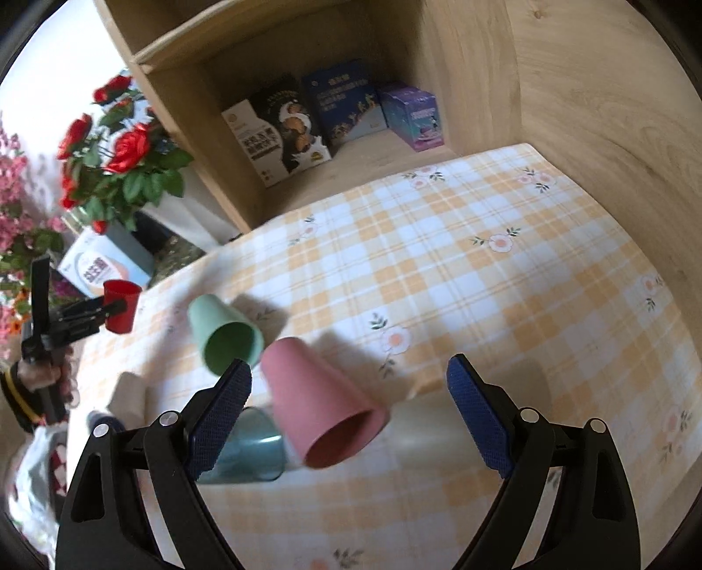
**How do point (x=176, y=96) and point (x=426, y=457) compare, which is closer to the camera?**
Point (x=426, y=457).

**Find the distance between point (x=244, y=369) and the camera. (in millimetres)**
103 millimetres.

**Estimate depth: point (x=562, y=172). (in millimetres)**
302 millimetres.

